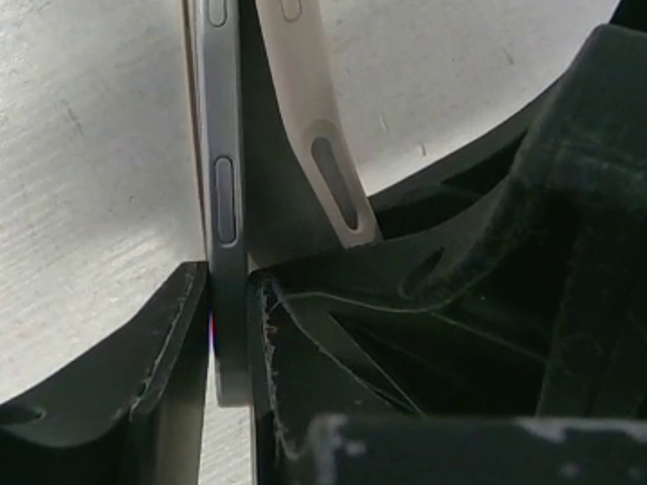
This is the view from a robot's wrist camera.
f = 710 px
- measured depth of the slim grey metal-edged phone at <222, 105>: 0.142 metres
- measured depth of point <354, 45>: 0.203 metres
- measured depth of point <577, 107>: 0.079 metres
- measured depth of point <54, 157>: 0.185 metres
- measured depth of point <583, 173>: 0.077 metres
